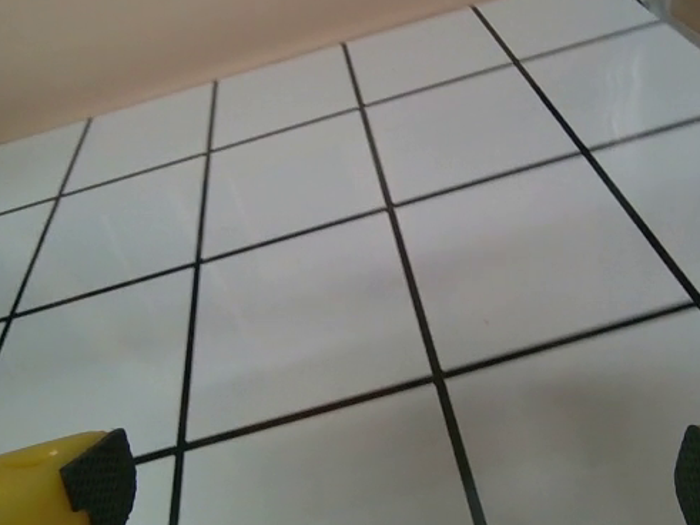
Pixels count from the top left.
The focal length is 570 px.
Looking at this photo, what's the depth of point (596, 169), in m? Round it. 0.26
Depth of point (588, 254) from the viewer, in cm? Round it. 22
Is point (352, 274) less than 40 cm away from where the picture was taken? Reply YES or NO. YES
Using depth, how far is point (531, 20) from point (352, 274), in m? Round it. 0.24
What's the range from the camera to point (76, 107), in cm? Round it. 46
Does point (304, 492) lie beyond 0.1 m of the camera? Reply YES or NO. YES
